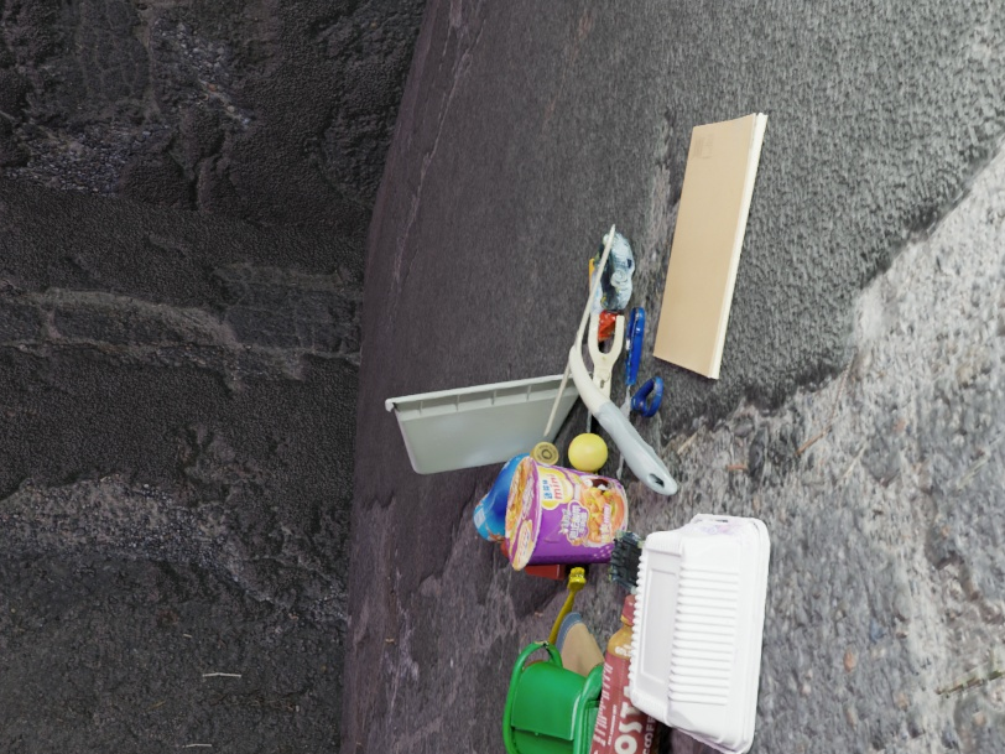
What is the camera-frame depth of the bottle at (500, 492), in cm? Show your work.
Opposite edges: (548, 441), (482, 538)
True span across the view ≈ 14.1 cm
Span in the image = √((548 - 482)² + (538 - 441)²) = 117 px
Focal length ≈ 1140 px
Depth = focal length × true span / span in the image = 1140 × 14.1 / 117 = 137.4 cm
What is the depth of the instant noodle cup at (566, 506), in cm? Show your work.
Opposite edges: (506, 513), (628, 513)
True span across the view ≈ 12.0 cm
Span in the image = 628 - 506 = 122 px
Depth = focal length × true span / span in the image = 1140 × 12.0 / 122 = 112.1 cm
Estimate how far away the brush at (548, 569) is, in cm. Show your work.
Opposite edges: (500, 551), (585, 578)
True span across the view ≈ 9.7 cm
Span in the image = √((585 - 500)² + (578 - 551)²) = 89 px
Depth = focal length × true span / span in the image = 1140 × 9.7 / 89 = 124.2 cm
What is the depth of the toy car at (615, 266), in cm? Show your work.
Opposite edges: (611, 234), (622, 310)
True span across the view ≈ 7.8 cm
Span in the image = √((622 - 611)² + (310 - 234)²) = 77 px
Depth = focal length × true span / span in the image = 1140 × 7.8 / 77 = 115.5 cm
